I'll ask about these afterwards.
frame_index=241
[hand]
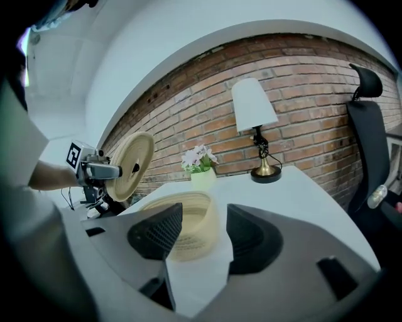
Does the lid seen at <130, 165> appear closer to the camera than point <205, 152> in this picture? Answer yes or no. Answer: yes
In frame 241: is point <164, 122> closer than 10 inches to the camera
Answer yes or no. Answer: no
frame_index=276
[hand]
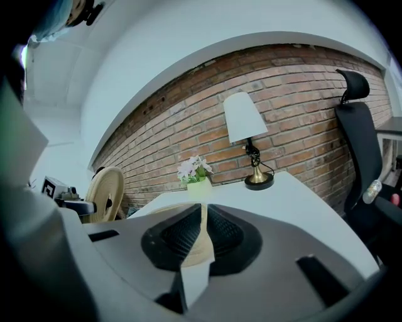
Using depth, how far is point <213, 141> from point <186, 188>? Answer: about 13.9 inches
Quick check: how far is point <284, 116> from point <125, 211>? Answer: about 80.0 inches
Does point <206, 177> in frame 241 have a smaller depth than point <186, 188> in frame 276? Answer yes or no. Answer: yes
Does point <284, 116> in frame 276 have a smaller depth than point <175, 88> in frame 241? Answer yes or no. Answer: yes
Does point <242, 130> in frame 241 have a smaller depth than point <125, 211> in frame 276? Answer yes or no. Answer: yes
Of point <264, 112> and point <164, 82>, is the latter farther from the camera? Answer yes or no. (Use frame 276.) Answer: yes
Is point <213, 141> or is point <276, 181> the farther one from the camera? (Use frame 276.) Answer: point <213, 141>
